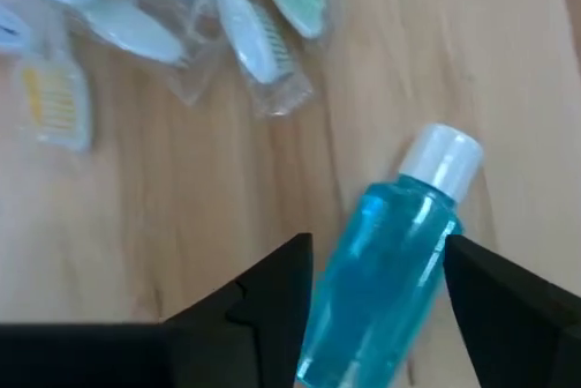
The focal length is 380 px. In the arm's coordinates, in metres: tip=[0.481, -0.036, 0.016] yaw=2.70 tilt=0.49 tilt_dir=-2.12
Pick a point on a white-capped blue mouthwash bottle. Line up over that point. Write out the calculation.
White-capped blue mouthwash bottle: pixel (378, 286)
Where the gripper would land: (374, 247)
Error right in the picture ~ 0.002 m
Error up in the picture ~ -0.013 m
Picture right, in the arm's axes = (cos(yaw), sin(yaw)) = (cos(2.70), sin(2.70)) = (-0.904, 0.427)
Picture up, in the arm's axes = (-sin(yaw), cos(yaw)) = (-0.427, -0.904)
Move = error right * picture right + error up * picture up = 0.002 * (-0.904, 0.427) + (-0.013) * (-0.427, -0.904) = (0.004, 0.013) m
Goal = tip + move = (0.481, -0.036) + (0.004, 0.013) = (0.485, -0.023) m
Distance to move = sqrt(0.004**2 + 0.013**2) = 0.014 m
Lined up to begin with (within 0.02 m)? 0.014 < 0.02, so yes
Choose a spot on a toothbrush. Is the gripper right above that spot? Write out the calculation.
Toothbrush: pixel (249, 28)
Where the gripper would land: (374, 247)
Error right in the picture ~ -0.042 m
Error up in the picture ~ 0.072 m
Picture right, in the arm's axes = (cos(yaw), sin(yaw)) = (cos(2.70), sin(2.70)) = (-0.904, 0.427)
Picture up, in the arm's axes = (-sin(yaw), cos(yaw)) = (-0.427, -0.904)
Move = error right * picture right + error up * picture up = -0.042 * (-0.904, 0.427) + 0.072 * (-0.427, -0.904) = (0.007, -0.083) m
Goal = tip + move = (0.481, -0.036) + (0.007, -0.083) = (0.488, -0.119) m
Distance to move = sqrt(0.007**2 + (-0.083)**2) = 0.083 m
Lined up (within 0.02 m)? 0.083 >= 0.02, so no
